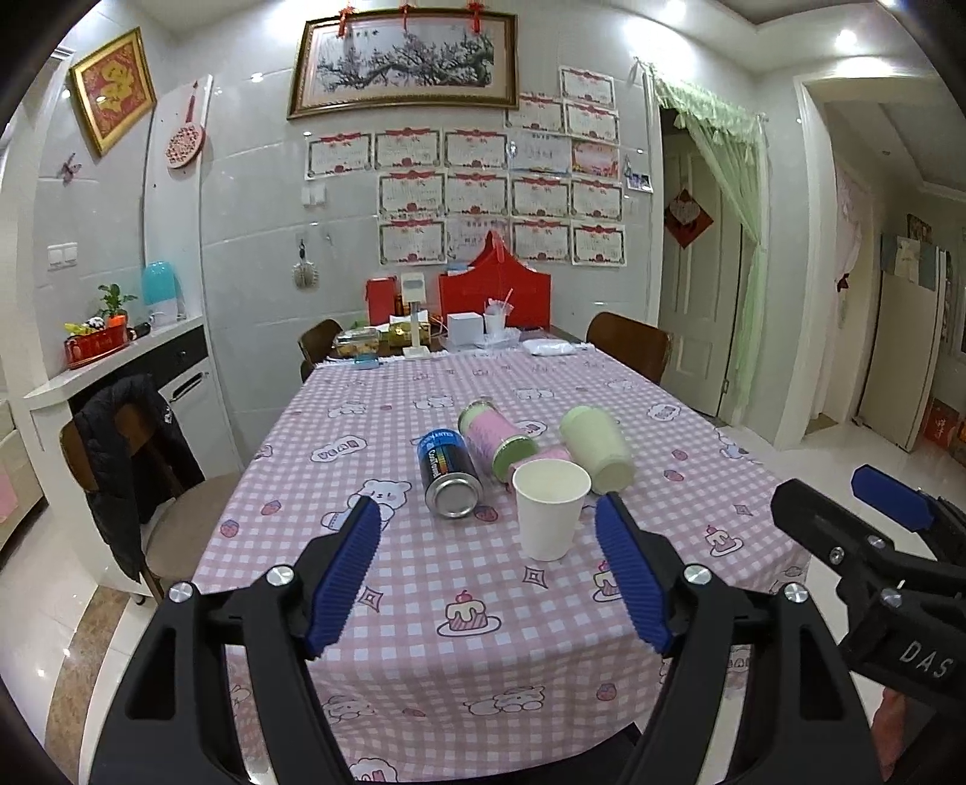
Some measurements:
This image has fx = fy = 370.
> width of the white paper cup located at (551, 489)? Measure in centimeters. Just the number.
6.0
